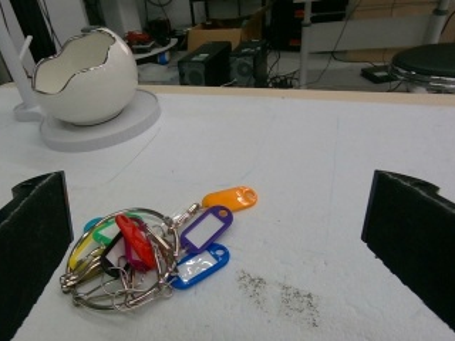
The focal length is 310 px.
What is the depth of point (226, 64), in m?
1.836
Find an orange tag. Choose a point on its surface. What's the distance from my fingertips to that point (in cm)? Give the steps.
Where the fingertips would meet: pixel (207, 188), depth ≈ 11.2 cm
Orange tag: pixel (236, 198), depth ≈ 25.8 cm
Ahead = object depth − fingertip depth = 25.8 − 11.2 = 14.6 cm
Right of the fingertips ≈ 3.6 cm
Down from the fingertips ≈ 1.7 cm
Distance = √(ahead² + right² + down²) = √(14.6² + 3.6² + 1.7²) = 15.1 cm
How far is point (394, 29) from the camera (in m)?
1.736
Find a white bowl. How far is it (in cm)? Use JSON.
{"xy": [84, 78], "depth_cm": 34.0}
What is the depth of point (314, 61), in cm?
231.4
